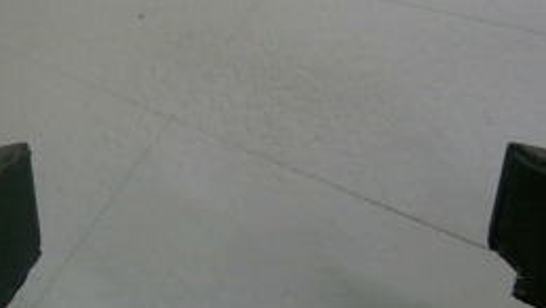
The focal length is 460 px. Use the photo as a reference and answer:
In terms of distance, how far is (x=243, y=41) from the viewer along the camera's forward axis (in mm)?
202

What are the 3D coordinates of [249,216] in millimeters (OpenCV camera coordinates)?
(-8, 21, 160)

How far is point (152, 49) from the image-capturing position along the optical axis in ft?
0.674

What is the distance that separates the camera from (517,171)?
91mm

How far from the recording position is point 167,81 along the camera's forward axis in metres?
0.195

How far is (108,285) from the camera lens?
151 millimetres

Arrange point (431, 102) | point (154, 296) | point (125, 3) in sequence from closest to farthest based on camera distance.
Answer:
point (154, 296) < point (431, 102) < point (125, 3)

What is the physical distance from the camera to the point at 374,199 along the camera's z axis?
16.0cm

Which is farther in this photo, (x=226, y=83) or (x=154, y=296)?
(x=226, y=83)

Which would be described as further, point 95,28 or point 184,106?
point 95,28

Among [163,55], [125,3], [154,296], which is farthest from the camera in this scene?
[125,3]

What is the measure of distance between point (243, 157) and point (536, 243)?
4.06 inches

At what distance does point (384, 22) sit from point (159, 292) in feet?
0.467

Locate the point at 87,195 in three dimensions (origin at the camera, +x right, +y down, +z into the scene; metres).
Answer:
(-0.071, 0.016, 0.169)

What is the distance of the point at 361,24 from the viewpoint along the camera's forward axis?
0.660 ft

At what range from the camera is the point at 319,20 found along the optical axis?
20.5 centimetres

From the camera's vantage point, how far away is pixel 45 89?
19.9 centimetres

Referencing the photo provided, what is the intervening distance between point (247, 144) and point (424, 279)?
75 millimetres

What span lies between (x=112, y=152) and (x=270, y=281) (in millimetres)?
81

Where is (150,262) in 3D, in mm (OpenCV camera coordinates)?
(-42, 37, 154)

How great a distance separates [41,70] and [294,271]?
0.494ft

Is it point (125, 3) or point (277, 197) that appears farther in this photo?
point (125, 3)
